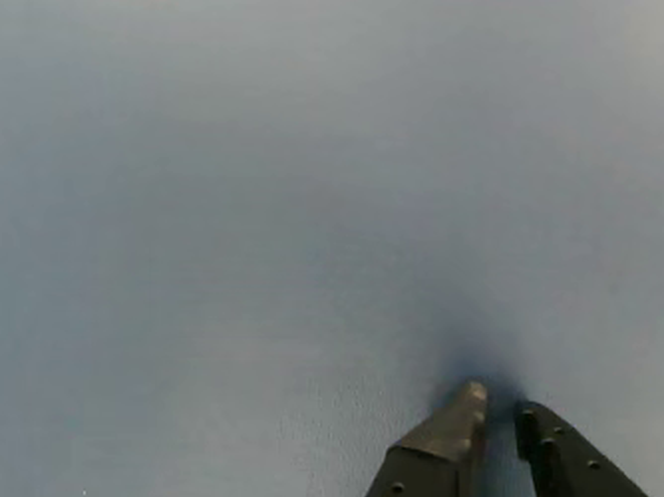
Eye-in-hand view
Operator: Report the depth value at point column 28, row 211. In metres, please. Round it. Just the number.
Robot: 0.14
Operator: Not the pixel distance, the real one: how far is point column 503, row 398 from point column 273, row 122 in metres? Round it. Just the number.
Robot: 0.09
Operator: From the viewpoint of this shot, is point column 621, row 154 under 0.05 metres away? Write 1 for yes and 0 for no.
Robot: 0
